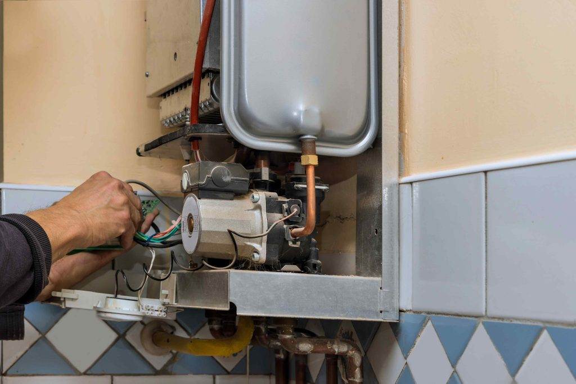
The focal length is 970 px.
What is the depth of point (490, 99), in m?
1.20
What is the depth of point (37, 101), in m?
1.56
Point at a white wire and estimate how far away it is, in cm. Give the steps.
Position in the image: (146, 276)
Endpoints: (138, 307), (153, 248)
Apparent size = √((153 - 138)² + (307 - 248)²) = 61 px
Physical size ≈ 9.3 cm
Depth = focal length · physical size / apparent size = 970 · 9.3 / 61 = 147.9 cm
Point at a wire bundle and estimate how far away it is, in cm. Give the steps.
Position in the image: (160, 234)
Endpoints: (135, 239), (181, 224)
Apparent size = √((181 - 135)² + (239 - 224)²) = 48 px
Physical size ≈ 7.2 cm
Depth = focal length · physical size / apparent size = 970 · 7.2 / 48 = 145.5 cm
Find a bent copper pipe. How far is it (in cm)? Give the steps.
Position in the image: (308, 206)
Endpoints: (303, 236), (313, 166)
Apparent size = √((313 - 303)² + (236 - 166)²) = 71 px
Physical size ≈ 9.4 cm
Depth = focal length · physical size / apparent size = 970 · 9.4 / 71 = 128.4 cm
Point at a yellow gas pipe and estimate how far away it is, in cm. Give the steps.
Position in the image: (208, 343)
Endpoints: (154, 343), (251, 338)
Apparent size = √((251 - 154)² + (343 - 338)²) = 97 px
Physical size ≈ 15.1 cm
Depth = focal length · physical size / apparent size = 970 · 15.1 / 97 = 151.0 cm
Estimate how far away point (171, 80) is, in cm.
144.5
